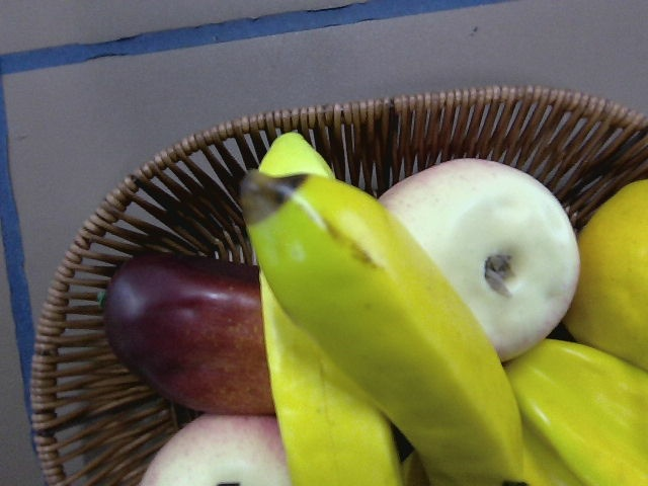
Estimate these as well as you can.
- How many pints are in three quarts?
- There are six pints in three quarts.
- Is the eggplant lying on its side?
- Yes, the eggplant is lying on its side.
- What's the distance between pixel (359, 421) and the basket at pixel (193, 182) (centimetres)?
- about 12.1 cm
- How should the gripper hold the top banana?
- Gently, around its middle.
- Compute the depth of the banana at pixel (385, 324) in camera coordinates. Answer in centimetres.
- about 11.3 cm
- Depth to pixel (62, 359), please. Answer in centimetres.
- about 19.3 cm
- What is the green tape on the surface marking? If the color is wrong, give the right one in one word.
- Blue
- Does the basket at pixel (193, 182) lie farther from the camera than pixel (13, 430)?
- no
